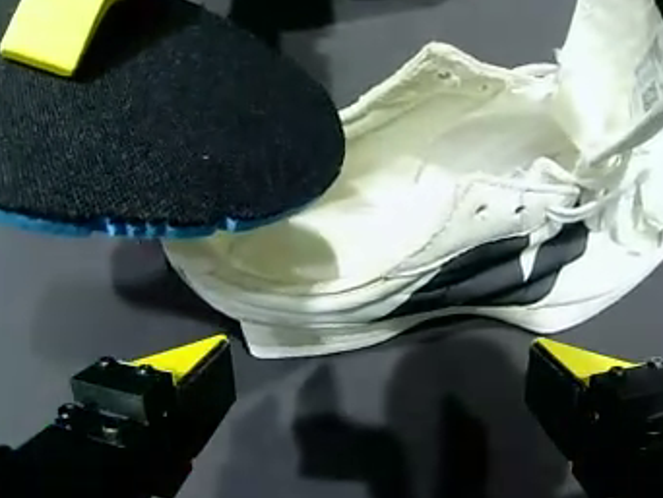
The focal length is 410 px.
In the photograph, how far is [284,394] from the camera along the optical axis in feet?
0.69

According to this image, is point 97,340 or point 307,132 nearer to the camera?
point 307,132

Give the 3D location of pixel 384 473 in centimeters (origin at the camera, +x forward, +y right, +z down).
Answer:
(18.6, 2.2, 11.5)

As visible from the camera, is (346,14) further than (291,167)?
Yes

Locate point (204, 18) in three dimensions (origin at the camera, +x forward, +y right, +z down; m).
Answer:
(0.106, -0.041, -0.067)

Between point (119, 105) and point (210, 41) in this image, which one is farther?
point (210, 41)

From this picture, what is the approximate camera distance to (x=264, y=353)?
0.695 ft

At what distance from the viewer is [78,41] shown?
0.07m

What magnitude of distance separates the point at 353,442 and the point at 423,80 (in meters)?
0.17

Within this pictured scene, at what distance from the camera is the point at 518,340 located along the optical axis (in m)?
0.20

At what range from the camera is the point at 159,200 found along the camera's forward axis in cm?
7.4

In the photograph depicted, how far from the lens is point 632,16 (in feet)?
0.32

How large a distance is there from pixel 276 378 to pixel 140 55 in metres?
0.17

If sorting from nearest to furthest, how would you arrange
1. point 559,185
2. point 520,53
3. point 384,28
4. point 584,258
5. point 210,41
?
1. point 210,41
2. point 559,185
3. point 584,258
4. point 520,53
5. point 384,28

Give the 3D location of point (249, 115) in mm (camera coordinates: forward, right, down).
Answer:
(97, -21, -32)

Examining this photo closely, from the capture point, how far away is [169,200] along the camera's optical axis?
7.5 cm

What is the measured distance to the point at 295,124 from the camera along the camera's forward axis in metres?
0.10

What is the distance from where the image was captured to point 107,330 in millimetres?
240

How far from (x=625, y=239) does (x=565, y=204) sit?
51 millimetres

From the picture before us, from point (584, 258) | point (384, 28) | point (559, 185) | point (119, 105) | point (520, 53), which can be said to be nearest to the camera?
point (119, 105)

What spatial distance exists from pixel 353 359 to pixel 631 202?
6.10 inches

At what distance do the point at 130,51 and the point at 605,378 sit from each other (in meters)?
0.13

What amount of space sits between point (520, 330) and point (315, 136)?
0.518 ft
